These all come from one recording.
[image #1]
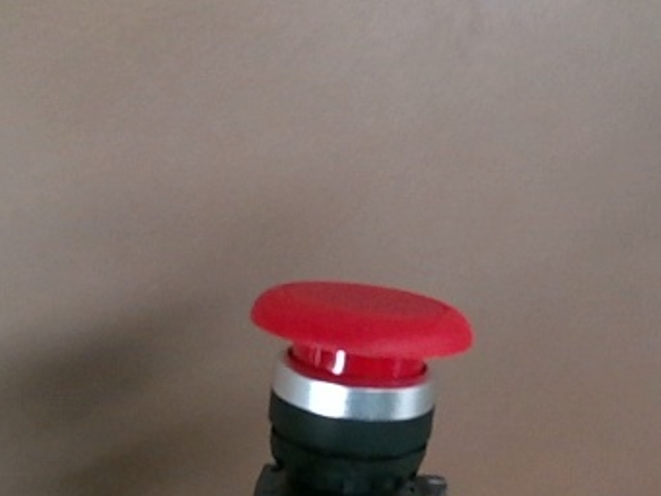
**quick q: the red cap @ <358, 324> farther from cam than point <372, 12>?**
nope

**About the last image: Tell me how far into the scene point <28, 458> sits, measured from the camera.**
40.8 cm

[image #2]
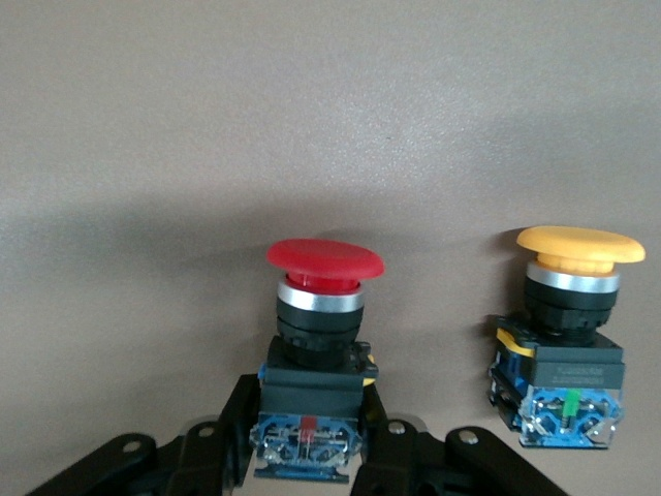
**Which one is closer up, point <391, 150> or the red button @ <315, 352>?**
the red button @ <315, 352>

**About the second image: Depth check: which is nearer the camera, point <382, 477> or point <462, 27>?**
point <382, 477>

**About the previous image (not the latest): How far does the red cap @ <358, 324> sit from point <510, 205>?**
29.2 cm

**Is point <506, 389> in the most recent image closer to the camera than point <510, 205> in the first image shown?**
yep

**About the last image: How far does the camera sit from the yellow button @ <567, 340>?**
13.9 cm

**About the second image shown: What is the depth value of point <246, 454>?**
13.4 cm

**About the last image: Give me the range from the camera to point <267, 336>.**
15.8 cm

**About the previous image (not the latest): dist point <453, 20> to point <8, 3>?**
21.1 cm

